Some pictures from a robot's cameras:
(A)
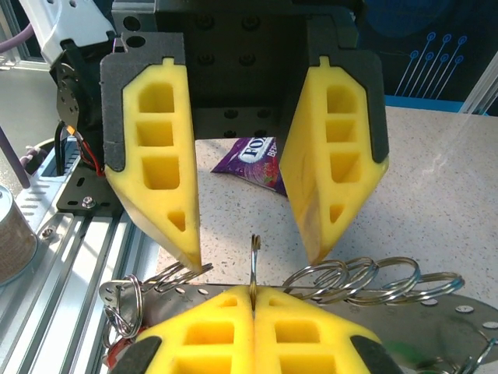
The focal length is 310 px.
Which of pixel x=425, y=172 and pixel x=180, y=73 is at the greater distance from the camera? pixel x=425, y=172
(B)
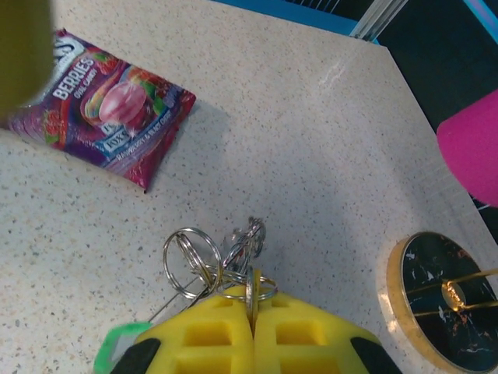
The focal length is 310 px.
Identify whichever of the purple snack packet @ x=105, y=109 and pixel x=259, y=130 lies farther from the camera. pixel x=259, y=130
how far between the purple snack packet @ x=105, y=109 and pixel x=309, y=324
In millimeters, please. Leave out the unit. 269
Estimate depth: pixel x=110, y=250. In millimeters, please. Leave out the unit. 248
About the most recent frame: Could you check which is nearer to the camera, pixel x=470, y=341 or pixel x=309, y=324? pixel x=309, y=324
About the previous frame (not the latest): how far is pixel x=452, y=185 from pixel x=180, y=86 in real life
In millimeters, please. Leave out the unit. 509
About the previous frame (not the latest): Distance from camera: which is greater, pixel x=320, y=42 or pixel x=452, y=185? pixel x=452, y=185
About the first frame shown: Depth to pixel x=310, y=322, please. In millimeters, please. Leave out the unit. 71
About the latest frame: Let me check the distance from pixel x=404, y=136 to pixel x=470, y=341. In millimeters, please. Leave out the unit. 308
